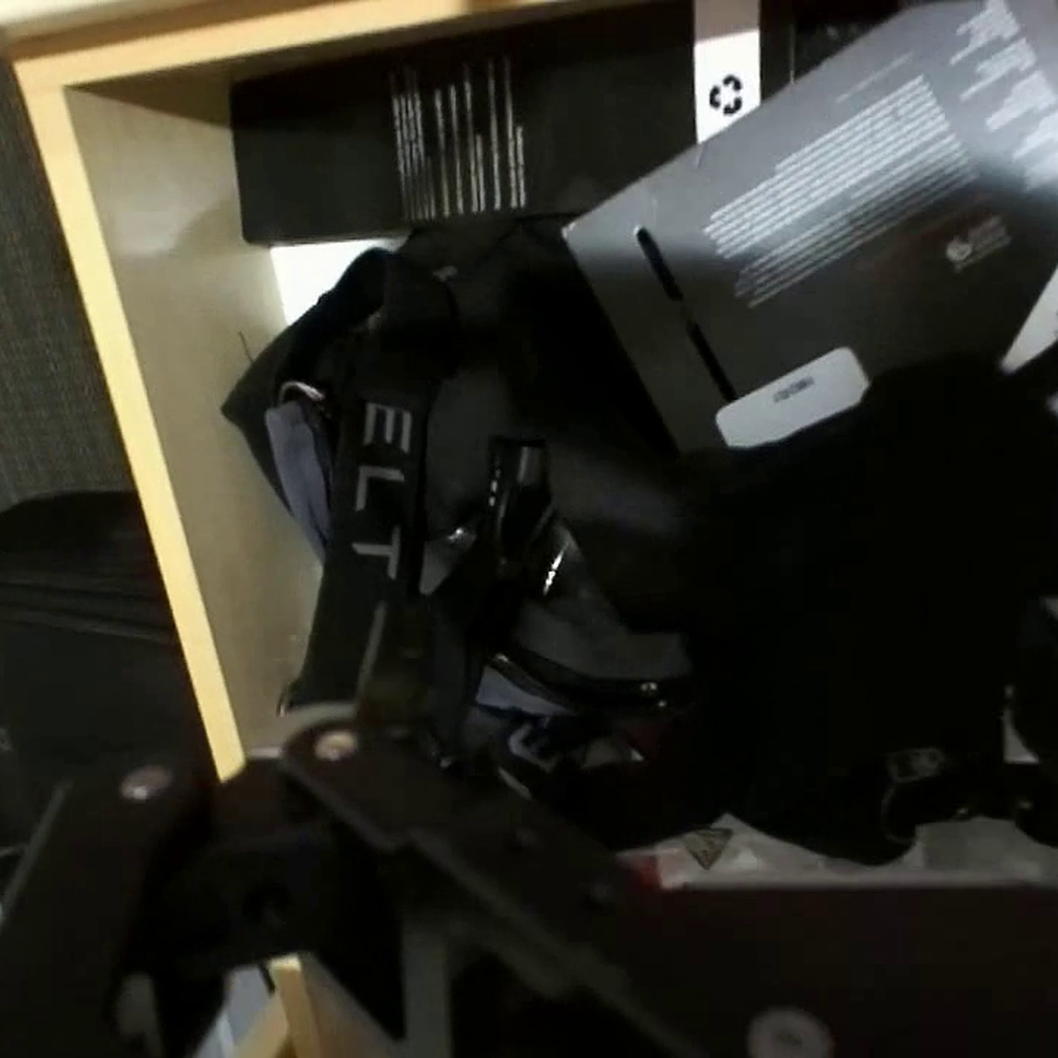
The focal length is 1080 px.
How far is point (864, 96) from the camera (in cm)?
25.6
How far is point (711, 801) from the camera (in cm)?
28.7
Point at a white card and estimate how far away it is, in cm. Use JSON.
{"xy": [819, 391], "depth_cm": 27.2}
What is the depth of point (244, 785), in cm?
11.5
